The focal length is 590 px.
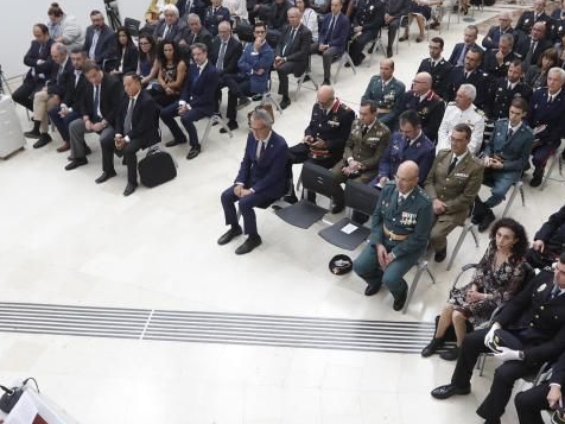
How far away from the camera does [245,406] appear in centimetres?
425

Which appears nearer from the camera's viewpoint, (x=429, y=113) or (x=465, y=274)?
(x=465, y=274)

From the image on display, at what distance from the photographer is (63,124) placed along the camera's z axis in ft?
25.8

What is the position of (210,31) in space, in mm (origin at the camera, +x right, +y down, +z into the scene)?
(-1101, -2880, 9652)

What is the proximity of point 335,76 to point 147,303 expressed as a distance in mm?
5541

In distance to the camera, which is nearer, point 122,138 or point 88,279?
point 88,279

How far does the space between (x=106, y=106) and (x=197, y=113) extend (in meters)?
1.06

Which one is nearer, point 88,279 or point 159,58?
point 88,279

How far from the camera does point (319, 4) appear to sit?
10379 millimetres

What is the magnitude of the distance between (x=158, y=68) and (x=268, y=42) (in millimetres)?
2178

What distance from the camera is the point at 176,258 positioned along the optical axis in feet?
19.2

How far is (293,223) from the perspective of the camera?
5568 millimetres

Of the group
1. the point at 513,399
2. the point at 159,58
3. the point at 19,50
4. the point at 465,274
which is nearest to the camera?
the point at 513,399

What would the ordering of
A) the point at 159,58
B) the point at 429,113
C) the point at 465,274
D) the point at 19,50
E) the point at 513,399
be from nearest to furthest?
1. the point at 513,399
2. the point at 465,274
3. the point at 429,113
4. the point at 159,58
5. the point at 19,50

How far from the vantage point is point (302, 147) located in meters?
6.53

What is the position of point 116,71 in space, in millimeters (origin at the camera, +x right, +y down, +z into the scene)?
(-2181, -1880, 8282)

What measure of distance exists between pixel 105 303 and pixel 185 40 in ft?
16.6

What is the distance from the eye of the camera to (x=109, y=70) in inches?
352

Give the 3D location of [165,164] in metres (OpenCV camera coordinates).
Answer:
(-1.32, -0.55, 7.07)

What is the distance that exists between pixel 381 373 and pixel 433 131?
3.14 meters

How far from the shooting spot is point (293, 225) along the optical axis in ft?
18.4

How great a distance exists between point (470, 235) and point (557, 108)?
1.80 metres

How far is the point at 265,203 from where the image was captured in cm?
584
